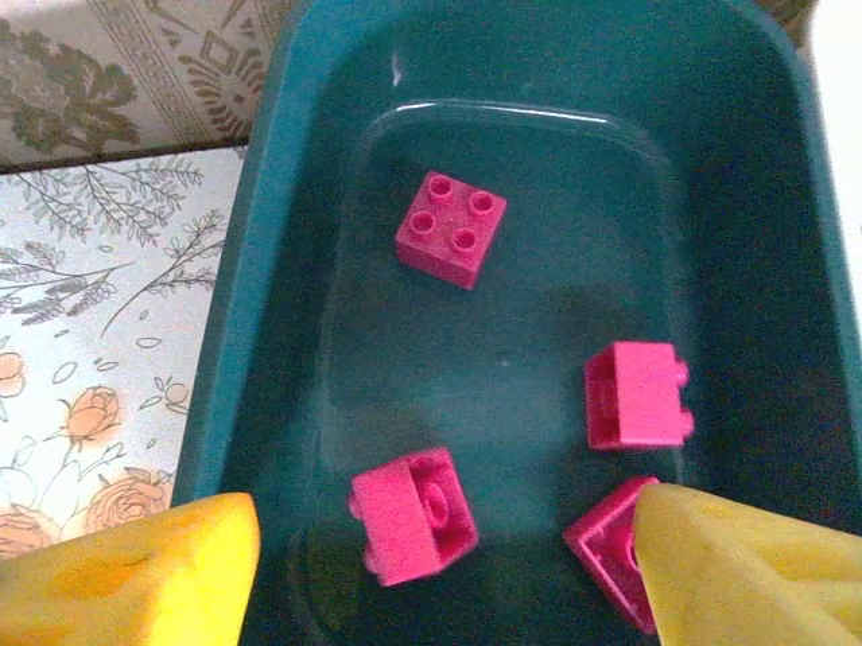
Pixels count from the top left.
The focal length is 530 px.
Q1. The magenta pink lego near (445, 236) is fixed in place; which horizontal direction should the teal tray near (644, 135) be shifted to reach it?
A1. left

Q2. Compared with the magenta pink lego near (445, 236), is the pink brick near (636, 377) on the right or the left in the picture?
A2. right

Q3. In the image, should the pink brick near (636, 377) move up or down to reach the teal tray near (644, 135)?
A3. up

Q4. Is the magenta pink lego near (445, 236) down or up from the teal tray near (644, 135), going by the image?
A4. down

